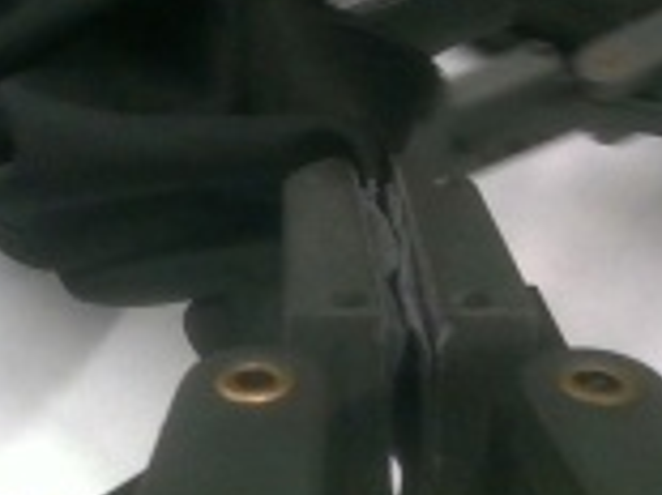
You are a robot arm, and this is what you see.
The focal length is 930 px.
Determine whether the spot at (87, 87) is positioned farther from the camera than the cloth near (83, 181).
Yes
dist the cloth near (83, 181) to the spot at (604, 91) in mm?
My estimate is 86 mm.
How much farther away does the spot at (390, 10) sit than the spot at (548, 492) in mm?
Roughly 121 mm.
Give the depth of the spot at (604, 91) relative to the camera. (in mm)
Close to 155 mm.
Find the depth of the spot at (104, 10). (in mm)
It's about 161 mm away.
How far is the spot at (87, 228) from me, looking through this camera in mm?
About 146 mm from the camera.
